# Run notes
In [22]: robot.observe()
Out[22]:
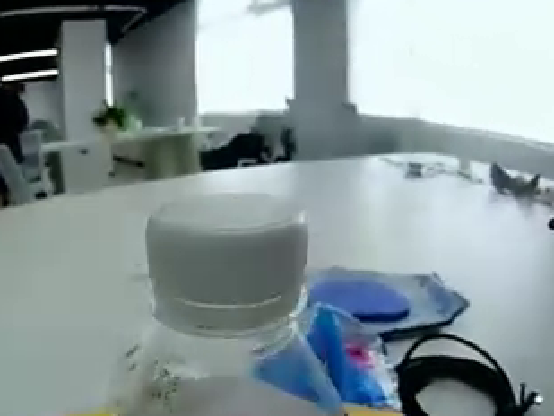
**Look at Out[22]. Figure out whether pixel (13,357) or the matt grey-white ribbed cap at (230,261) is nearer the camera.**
In the comparison between the matt grey-white ribbed cap at (230,261) and pixel (13,357), the closer to the camera is the matt grey-white ribbed cap at (230,261).

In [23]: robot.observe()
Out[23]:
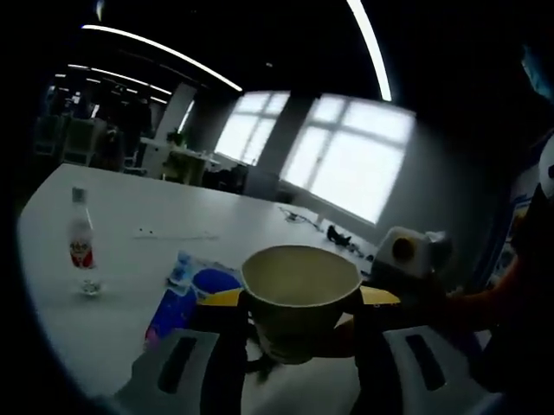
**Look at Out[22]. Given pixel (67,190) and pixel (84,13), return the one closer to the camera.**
Between pixel (67,190) and pixel (84,13), the lens is nearest to pixel (67,190).

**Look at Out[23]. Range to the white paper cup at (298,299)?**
From the lens, the white paper cup at (298,299) is about 0.4 ft away.

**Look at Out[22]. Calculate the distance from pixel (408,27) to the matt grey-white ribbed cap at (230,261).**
The distance of pixel (408,27) from the matt grey-white ribbed cap at (230,261) is about 9.5 ft.

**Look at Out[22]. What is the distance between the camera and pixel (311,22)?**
Pixel (311,22) has a depth from the camera of 10.0 ft.

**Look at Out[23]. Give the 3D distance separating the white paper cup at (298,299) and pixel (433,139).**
Pixel (433,139) lies at a distance from the white paper cup at (298,299) of about 9.0 ft.

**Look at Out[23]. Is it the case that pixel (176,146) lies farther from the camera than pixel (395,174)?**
Yes

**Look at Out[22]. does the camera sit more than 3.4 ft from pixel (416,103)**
Yes

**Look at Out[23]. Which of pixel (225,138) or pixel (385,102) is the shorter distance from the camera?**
Between pixel (225,138) and pixel (385,102), the one that comes first in depth is pixel (385,102).

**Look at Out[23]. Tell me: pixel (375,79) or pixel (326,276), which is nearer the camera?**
The nearer to the camera, of pixel (375,79) and pixel (326,276), is pixel (326,276).

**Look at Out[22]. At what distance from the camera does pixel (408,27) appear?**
From the lens, pixel (408,27) is about 8.1 ft away.

